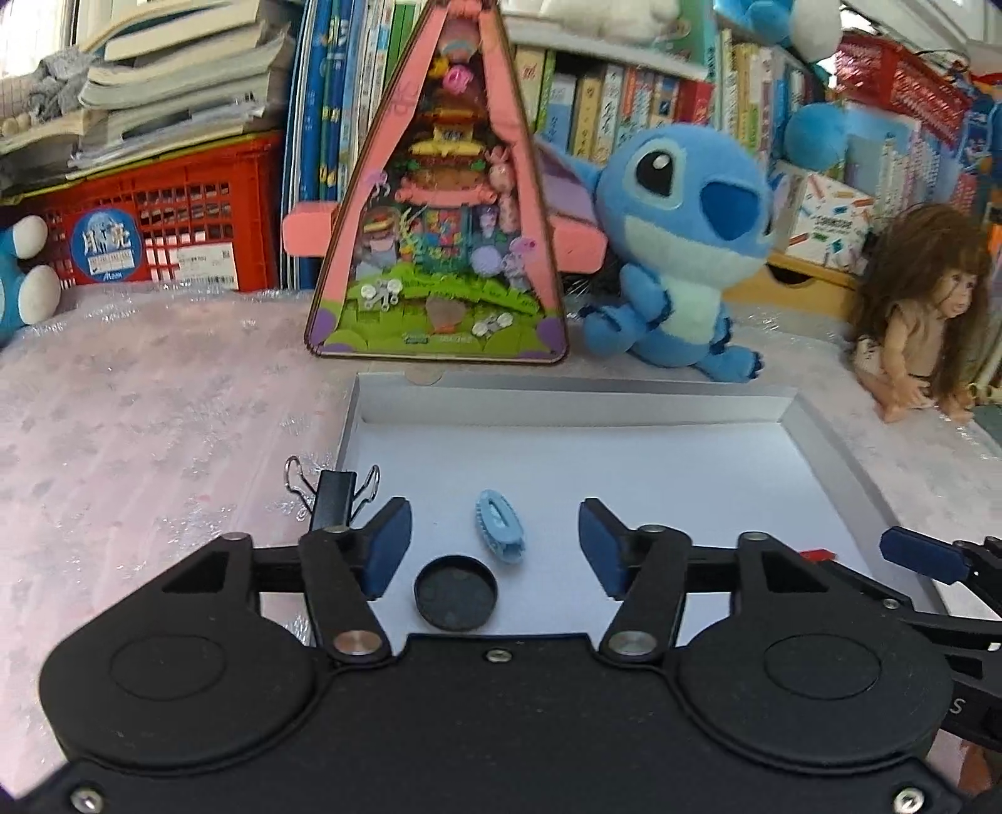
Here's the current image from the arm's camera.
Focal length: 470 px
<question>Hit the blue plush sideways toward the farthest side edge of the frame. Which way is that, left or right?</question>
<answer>left</answer>
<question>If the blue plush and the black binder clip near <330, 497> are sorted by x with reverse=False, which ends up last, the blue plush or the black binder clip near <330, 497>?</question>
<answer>the blue plush</answer>
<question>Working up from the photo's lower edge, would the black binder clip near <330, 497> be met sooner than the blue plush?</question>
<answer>yes</answer>
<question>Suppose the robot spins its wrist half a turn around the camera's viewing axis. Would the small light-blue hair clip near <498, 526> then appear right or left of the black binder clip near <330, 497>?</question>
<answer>left</answer>
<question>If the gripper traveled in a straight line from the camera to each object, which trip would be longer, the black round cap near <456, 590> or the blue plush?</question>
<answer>the blue plush</answer>
